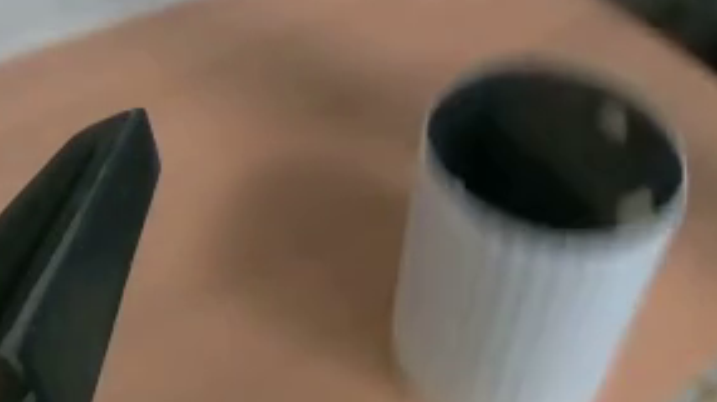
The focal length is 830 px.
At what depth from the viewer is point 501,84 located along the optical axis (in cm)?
47.6

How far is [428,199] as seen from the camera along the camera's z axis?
442 millimetres

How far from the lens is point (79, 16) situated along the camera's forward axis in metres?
0.816

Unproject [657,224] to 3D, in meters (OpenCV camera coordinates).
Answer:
(0.153, 0.012, 0.410)

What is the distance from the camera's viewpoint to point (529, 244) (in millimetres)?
396

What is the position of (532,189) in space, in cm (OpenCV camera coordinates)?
(9.9, -0.7, 46.0)

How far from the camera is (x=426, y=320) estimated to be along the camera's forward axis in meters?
0.501

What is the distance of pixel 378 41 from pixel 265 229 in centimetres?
27.1

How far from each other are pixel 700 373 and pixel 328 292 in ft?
0.930

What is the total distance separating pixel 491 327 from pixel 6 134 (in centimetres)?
47.4

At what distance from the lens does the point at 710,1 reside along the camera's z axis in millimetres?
912

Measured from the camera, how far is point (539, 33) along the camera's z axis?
33.95 inches

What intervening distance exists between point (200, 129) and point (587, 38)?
42.4 centimetres

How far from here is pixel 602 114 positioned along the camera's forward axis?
479mm

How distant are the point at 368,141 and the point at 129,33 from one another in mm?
274

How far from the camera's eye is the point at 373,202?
68.5 centimetres

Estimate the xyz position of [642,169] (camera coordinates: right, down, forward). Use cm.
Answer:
(16.1, -1.8, 45.3)
